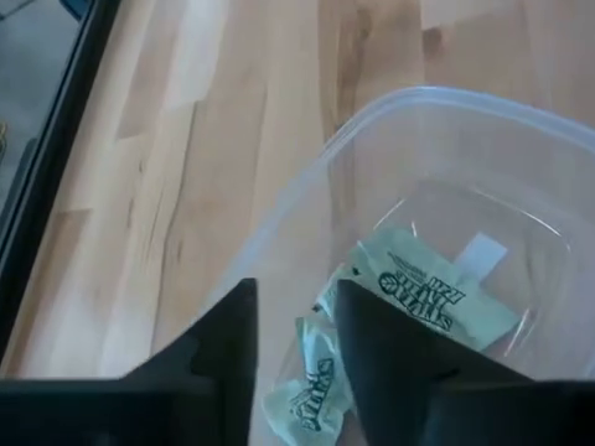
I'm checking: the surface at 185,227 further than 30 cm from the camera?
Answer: no
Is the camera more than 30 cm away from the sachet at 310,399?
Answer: no
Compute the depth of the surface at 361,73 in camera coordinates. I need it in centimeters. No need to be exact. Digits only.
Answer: 21
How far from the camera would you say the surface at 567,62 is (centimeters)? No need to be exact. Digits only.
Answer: 17
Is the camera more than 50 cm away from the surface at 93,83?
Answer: no
